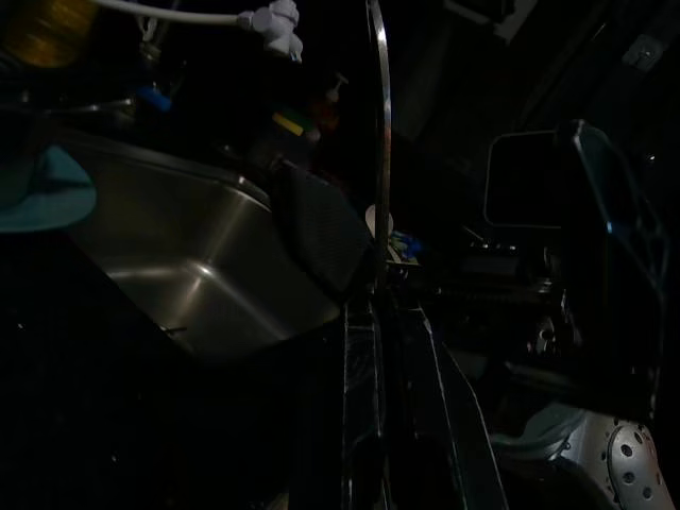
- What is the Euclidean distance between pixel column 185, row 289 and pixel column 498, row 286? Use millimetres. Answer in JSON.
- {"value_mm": 677}
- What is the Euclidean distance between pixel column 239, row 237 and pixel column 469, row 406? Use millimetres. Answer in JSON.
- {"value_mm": 736}
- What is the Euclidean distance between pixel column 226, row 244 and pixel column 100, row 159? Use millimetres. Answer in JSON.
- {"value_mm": 272}
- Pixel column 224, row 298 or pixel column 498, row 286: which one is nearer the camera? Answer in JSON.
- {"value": "pixel column 498, row 286"}
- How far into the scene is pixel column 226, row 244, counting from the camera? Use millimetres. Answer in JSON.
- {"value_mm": 774}
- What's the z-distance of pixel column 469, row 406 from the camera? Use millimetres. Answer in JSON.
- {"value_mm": 70}
